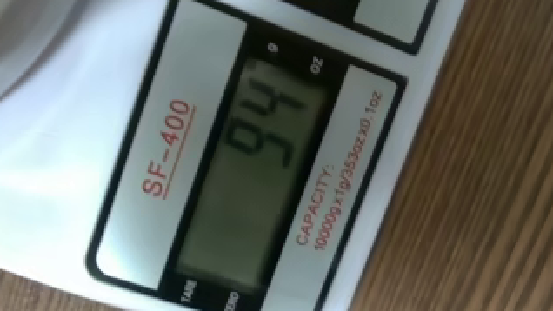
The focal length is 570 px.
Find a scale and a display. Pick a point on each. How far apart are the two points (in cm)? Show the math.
Scale: at (193, 79), depth ≈ 12.4 cm
Display: at (275, 108), depth ≈ 12.8 cm
Difference in the image plane ≈ 1.9 cm
Depth difference = 12.8 − 12.4 = 0.4 cm
Straight-line distance = √(difference in the image plane² + depth difference²) = √(1.9² + 0.4²) = 1.9 cm
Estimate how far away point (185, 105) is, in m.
0.125
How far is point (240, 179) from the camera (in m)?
0.130
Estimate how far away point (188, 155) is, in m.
0.127
